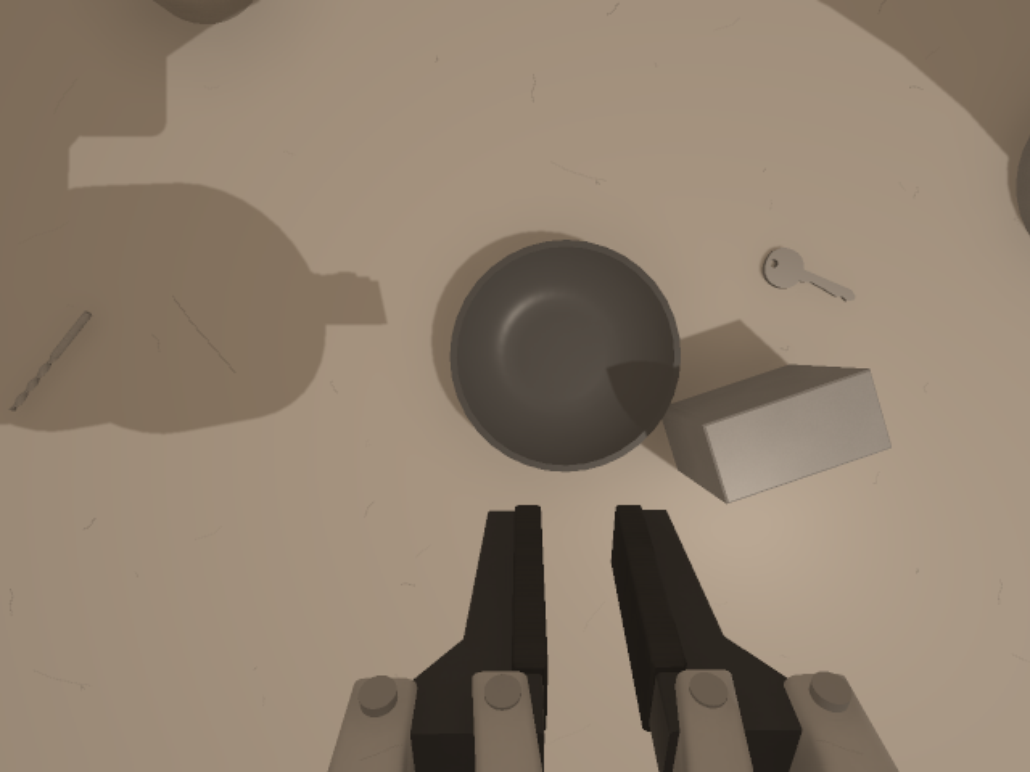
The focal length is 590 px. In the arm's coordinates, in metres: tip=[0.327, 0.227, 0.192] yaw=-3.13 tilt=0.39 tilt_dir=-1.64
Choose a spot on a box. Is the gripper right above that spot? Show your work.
Box: at (776, 428)
Going straight down, the gripper lands at: (531, 421)
Offset right in the picture ~ 0.090 m
Offset up in the picture ~ 0.004 m
Picture right, in the arm's axes = (cos(yaw), sin(yaw)) = (cos(-3.13), sin(-3.13)) = (-1.000, -0.012)
Picture up, in the arm's axes = (-sin(yaw), cos(yaw)) = (0.012, -1.000)
Move = offset right * picture right + offset up * picture up = 0.090 * (-1.000, -0.012) + 0.004 * (0.012, -1.000) = (-0.090, -0.005) m
Target = tip + move = (0.327, 0.227) + (-0.090, -0.005) = (0.237, 0.222) m
Distance to move = sqrt((-0.090)**2 + (-0.005)**2) = 0.090 m
Lined up (within 0.02 m)? 0.090 >= 0.02, so no
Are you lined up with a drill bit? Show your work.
Drill bit: at (53, 357)
Going straight down, the gripper lands at: (531, 421)
Offset right in the picture ~ -0.218 m
Offset up in the picture ~ 0.029 m
Picture right, in the arm's axes = (cos(yaw), sin(yaw)) = (cos(-3.13), sin(-3.13)) = (-1.000, -0.012)
Picture up, in the arm's axes = (-sin(yaw), cos(yaw)) = (0.012, -1.000)
Move = offset right * picture right + offset up * picture up = -0.218 * (-1.000, -0.012) + 0.029 * (0.012, -1.000) = (0.218, -0.026) m
Target = tip + move = (0.327, 0.227) + (0.218, -0.026) = (0.545, 0.201) m
Distance to move = sqrt(0.218**2 + (-0.026)**2) = 0.220 m
Lined up (within 0.02 m)? 0.220 >= 0.02, so no
